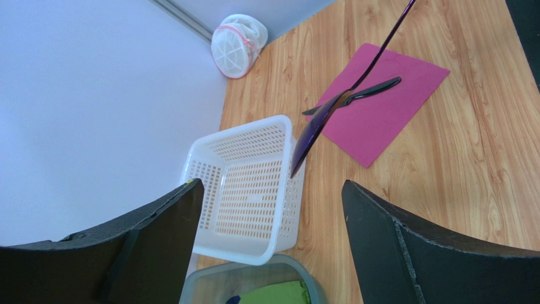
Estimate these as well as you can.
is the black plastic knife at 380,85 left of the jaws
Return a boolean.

false

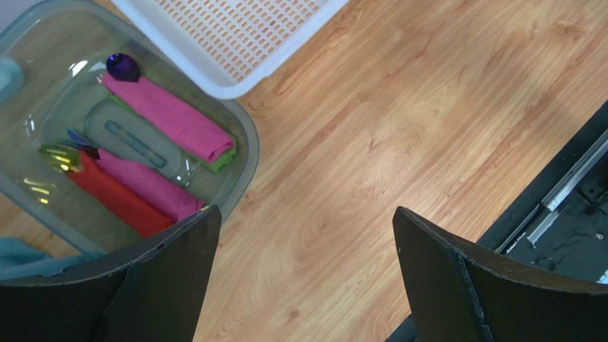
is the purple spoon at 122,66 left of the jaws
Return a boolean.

true

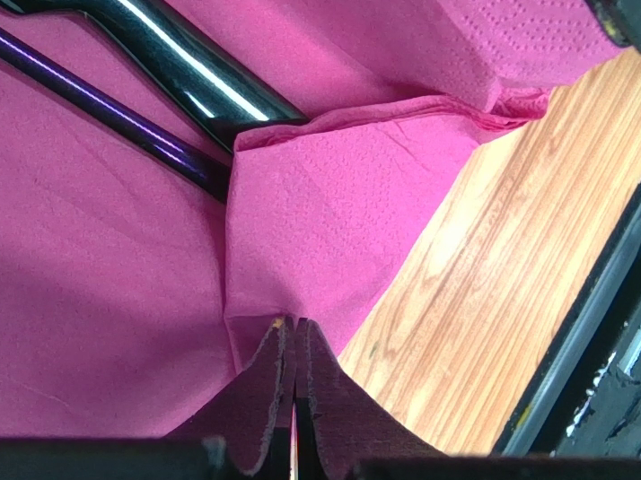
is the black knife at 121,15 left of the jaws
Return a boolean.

true

